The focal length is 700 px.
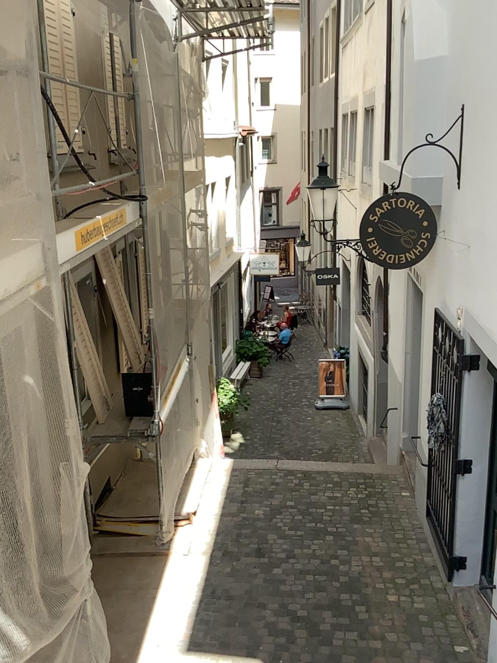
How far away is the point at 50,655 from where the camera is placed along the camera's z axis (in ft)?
10.9

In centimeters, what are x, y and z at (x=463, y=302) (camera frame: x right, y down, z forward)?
(150, -20, 486)

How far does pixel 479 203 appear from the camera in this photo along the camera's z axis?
14.6 ft

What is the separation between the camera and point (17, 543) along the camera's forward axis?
292cm

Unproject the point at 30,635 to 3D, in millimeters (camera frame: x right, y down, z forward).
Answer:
(-931, 1303, 3031)

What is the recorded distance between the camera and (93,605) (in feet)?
13.4

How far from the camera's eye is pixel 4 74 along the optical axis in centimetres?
279

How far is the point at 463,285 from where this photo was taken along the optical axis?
4.85m

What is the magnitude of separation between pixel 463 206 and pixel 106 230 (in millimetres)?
2438

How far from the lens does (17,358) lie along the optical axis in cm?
297

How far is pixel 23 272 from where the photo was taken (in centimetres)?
302

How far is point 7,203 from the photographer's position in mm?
2814

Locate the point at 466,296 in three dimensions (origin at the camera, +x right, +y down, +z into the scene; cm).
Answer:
(150, -25, 478)
